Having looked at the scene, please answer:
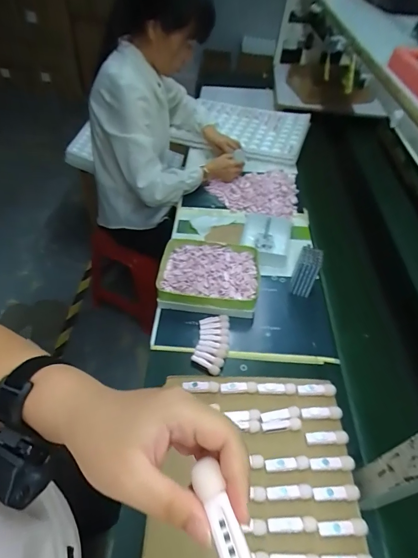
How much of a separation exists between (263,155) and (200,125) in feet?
0.802

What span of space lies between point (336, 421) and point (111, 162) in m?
0.956

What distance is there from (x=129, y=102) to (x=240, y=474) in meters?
0.988

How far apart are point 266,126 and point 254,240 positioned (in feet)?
1.938

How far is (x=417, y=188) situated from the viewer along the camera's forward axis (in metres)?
1.128

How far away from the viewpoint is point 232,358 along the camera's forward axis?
0.720m

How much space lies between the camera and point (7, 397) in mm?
255

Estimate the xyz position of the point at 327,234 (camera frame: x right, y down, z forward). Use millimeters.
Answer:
(384, -143, 1094)

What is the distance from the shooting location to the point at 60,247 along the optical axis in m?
1.871

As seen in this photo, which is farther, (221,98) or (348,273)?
(221,98)

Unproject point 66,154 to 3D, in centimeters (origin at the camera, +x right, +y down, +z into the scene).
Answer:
(-62.5, -54.8, 148.9)

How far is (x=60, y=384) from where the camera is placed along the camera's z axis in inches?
10.10

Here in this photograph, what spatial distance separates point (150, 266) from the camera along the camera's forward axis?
1.314 m

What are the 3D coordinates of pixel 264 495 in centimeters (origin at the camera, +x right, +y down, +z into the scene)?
(7.8, 30.5, 47.8)

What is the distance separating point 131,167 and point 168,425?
94.1 cm

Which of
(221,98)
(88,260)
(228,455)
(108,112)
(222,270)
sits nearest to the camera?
(228,455)

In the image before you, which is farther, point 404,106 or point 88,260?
point 88,260

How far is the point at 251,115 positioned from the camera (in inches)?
54.39

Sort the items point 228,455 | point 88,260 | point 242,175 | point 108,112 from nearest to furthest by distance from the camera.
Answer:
point 228,455 → point 108,112 → point 242,175 → point 88,260

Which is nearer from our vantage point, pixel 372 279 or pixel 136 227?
pixel 372 279

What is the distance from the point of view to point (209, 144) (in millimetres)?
1226

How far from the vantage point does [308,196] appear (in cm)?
110.2

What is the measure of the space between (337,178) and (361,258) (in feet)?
0.955
